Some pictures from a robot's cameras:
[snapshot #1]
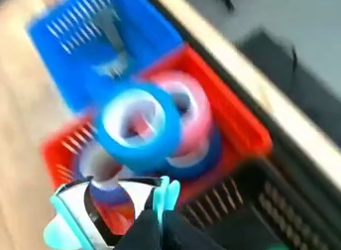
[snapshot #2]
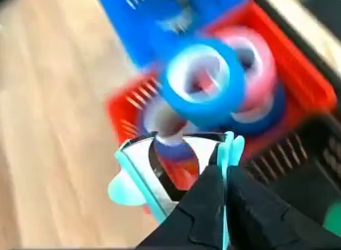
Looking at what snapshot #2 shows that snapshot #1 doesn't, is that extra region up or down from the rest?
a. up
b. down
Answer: b
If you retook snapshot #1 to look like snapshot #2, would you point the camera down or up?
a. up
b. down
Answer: b
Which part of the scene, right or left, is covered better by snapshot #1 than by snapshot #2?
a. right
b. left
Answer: a
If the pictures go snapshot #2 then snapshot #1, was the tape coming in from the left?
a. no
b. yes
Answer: a
